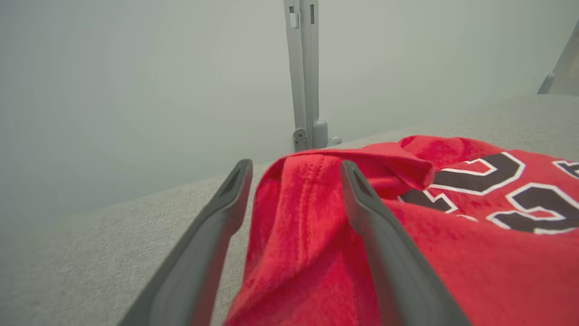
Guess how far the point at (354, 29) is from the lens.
It's about 47.7 cm away.
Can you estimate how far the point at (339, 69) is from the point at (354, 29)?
Looks like 8.5 cm.
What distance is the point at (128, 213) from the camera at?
21.0 cm from the camera.
